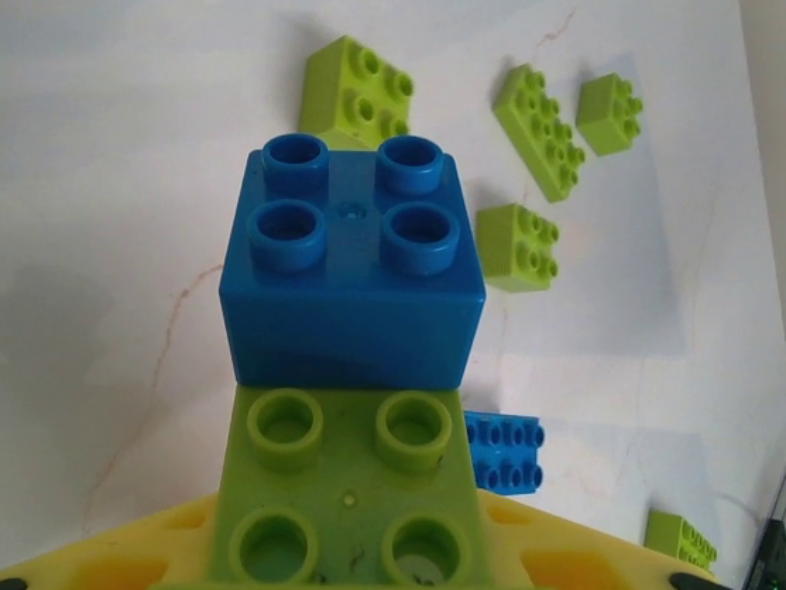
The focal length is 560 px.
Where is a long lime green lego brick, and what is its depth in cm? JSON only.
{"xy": [347, 486], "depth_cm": 6.5}
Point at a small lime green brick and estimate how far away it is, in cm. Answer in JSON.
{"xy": [357, 95], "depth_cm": 16.7}
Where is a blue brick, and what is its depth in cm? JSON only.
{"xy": [354, 285], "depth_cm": 6.5}
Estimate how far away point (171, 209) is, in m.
0.15
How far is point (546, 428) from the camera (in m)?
0.28
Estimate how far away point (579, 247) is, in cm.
30.8
